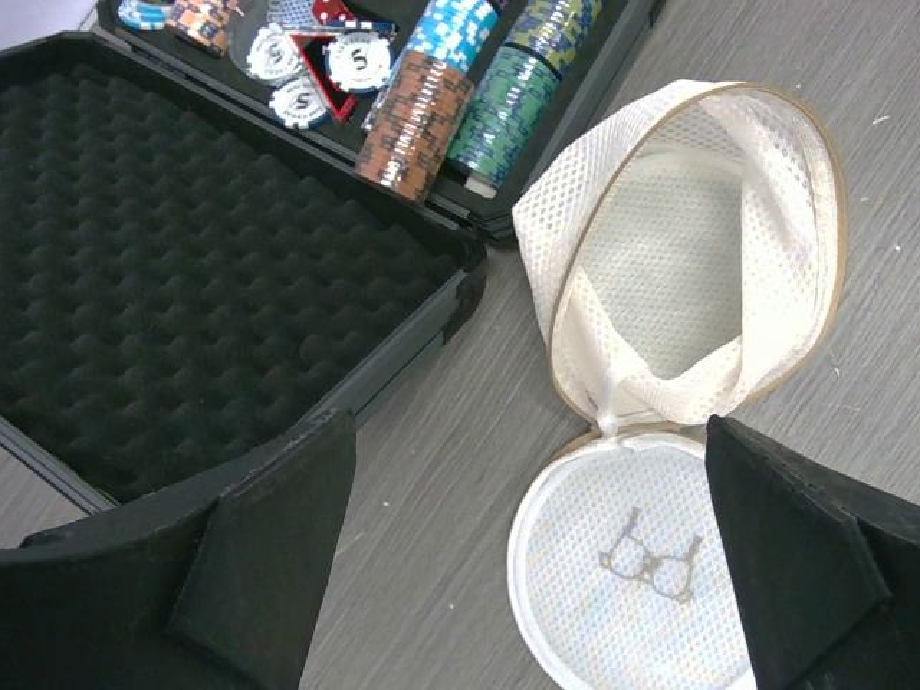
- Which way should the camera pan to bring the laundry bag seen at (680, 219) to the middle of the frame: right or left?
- right
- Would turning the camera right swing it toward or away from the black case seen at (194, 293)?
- away from
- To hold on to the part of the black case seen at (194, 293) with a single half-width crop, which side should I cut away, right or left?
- right
